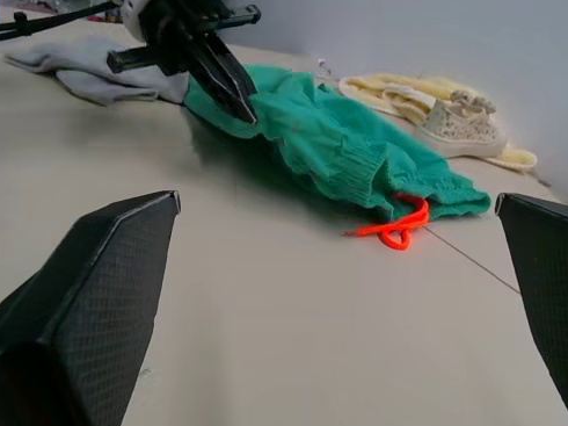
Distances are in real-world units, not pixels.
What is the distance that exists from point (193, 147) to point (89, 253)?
1.055ft

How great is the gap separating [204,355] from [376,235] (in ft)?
0.595

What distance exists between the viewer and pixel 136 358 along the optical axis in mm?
80

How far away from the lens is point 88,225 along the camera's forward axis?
0.074 m

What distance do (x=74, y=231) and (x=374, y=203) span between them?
296 millimetres

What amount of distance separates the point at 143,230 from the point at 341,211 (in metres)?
0.281

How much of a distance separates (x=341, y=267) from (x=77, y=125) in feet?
0.751

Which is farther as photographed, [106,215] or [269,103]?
[269,103]

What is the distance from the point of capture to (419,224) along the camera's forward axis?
0.365 meters

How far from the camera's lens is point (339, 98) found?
1.647ft

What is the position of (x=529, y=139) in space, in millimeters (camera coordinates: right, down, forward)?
(386, -115, 688)

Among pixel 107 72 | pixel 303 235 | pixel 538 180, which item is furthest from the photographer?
pixel 538 180

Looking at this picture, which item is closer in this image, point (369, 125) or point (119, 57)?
point (119, 57)

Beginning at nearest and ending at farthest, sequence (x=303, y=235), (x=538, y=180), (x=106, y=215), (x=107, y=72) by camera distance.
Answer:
1. (x=106, y=215)
2. (x=303, y=235)
3. (x=107, y=72)
4. (x=538, y=180)

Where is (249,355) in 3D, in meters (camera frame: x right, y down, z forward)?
(-0.015, 0.063, 0.203)

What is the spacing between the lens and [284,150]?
0.339 meters

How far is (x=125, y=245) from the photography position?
7.5cm

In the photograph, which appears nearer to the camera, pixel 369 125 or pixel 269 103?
pixel 269 103

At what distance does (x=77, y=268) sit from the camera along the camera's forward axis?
0.065 meters

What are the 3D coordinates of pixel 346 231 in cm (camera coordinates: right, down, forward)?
(4.5, 1.3, 32.9)

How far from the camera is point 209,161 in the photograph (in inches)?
14.33

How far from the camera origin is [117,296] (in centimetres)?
7.2

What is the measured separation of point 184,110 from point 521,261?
0.412m
